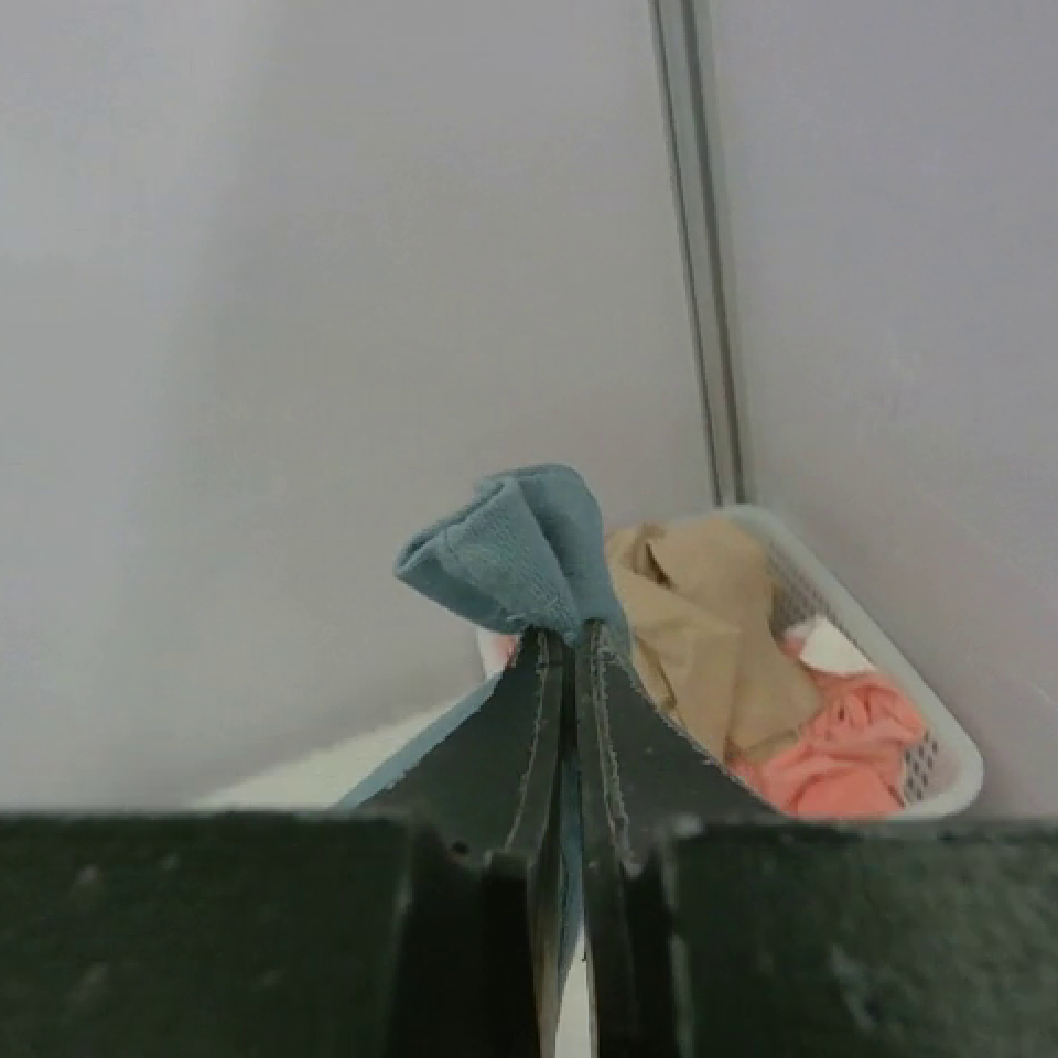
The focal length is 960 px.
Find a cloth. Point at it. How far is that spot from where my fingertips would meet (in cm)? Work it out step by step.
Where the fingertips would meet: at (574, 642), depth ≈ 14.9 cm
Cloth: at (693, 583), depth ≈ 62.2 cm
Forward = object depth − fingertip depth = 62.2 − 14.9 = 47.3 cm
Right of the fingertips ≈ 7.4 cm
Down from the fingertips ≈ 1.5 cm
Distance = √(forward² + right² + down²) = √(47.3² + 7.4² + 1.5²) = 47.9 cm
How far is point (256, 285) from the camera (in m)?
0.624
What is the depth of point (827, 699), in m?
0.628
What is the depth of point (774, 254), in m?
0.630
